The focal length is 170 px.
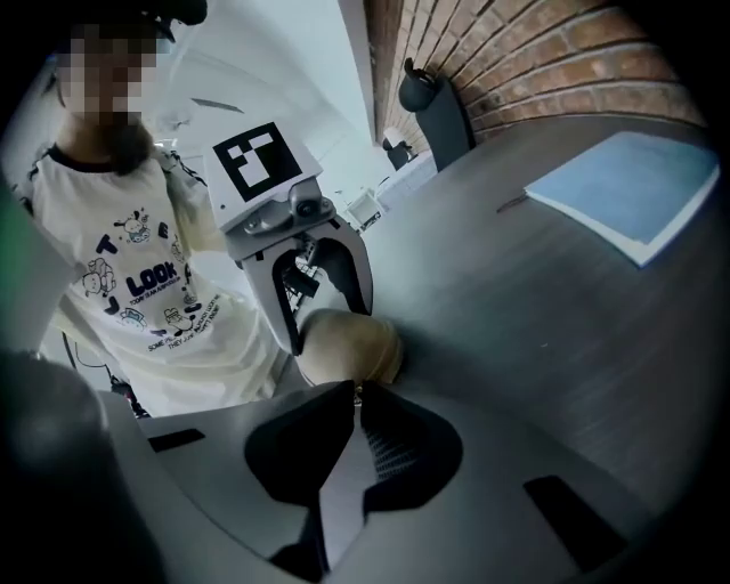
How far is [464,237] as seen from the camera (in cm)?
17.6

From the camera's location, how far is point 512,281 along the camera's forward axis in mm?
104

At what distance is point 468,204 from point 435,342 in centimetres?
21.6

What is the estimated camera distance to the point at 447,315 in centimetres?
13.3

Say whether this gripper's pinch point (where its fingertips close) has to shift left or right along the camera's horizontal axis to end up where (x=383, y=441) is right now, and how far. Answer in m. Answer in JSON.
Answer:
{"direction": "right", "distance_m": 0.018}

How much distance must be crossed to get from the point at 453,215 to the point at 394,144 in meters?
1.71

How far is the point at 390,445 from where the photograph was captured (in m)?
0.07

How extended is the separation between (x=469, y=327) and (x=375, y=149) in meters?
3.77

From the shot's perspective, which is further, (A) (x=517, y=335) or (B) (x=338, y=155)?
(B) (x=338, y=155)

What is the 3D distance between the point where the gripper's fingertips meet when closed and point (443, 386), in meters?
0.06

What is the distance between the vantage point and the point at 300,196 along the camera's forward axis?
0.11m

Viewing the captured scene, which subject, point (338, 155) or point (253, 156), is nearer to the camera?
point (253, 156)

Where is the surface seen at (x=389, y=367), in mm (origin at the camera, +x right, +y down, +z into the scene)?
(20, 52, 120)

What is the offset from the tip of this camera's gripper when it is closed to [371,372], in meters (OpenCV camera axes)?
(0.013, -0.001, 0.006)

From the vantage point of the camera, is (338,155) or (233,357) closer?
(233,357)

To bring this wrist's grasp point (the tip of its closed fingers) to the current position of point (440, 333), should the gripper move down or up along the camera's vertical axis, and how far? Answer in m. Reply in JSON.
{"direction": "up", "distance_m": 0.024}

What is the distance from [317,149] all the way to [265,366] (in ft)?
12.90

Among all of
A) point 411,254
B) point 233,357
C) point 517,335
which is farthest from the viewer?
point 233,357

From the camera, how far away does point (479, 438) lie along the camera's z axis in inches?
2.51

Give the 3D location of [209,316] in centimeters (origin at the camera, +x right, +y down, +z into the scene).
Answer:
(-29.6, 3.8, 26.5)

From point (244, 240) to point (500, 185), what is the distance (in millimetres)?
318

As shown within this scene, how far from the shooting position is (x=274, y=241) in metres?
0.13

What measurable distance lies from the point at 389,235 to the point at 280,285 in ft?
0.94

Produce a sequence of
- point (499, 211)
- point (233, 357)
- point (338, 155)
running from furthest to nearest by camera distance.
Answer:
point (338, 155) > point (233, 357) > point (499, 211)

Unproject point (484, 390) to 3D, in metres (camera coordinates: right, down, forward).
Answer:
(0.070, 0.054, 0.079)

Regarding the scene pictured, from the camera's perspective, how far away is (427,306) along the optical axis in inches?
6.17

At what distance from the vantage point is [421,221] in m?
0.29
